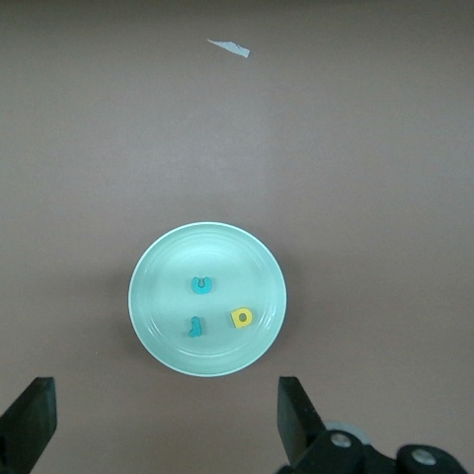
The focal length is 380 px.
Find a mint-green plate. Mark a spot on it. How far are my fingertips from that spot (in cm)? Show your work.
Where the fingertips would meet: at (167, 386), depth: about 16.4 cm
Mint-green plate: at (215, 251), depth: about 49.3 cm
Ahead = object depth - fingertip depth = 49.3 - 16.4 = 32.9 cm
Right of the fingertips: about 4.1 cm
Down from the fingertips: about -4.9 cm
Distance = sqrt(ahead^2 + right^2 + down^2) = sqrt(32.9^2 + 4.1^2 + (-4.9)^2) = 33.5 cm
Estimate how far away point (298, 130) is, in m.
0.48
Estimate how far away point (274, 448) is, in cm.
52.1
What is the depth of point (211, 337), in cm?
50.2
